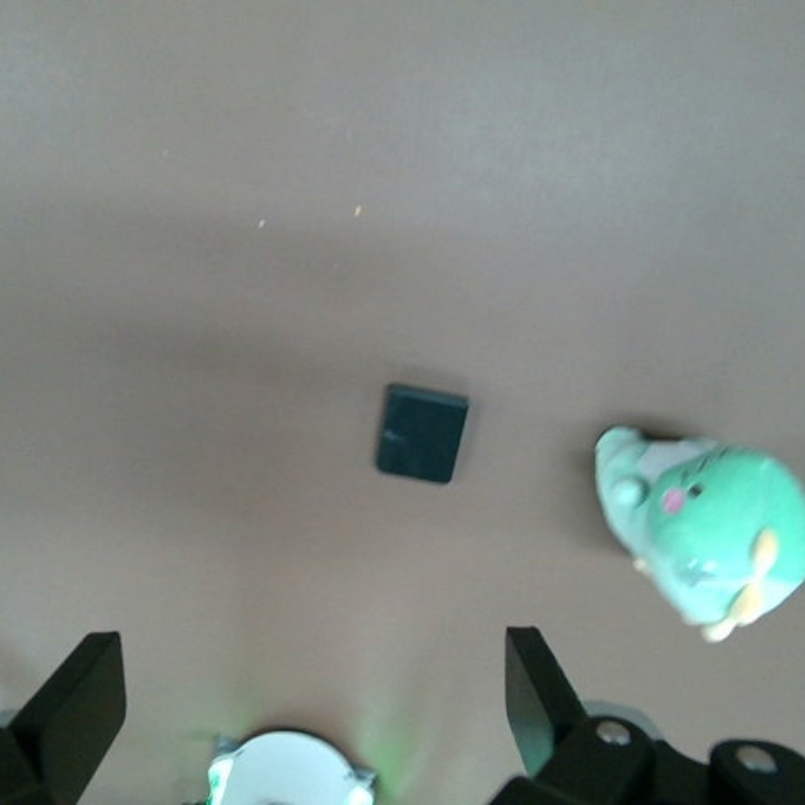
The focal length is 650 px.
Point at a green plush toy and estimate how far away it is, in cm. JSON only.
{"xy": [713, 520], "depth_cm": 41.6}
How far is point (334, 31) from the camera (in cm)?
49.6
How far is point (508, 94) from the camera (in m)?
0.496
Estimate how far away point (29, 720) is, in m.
0.115
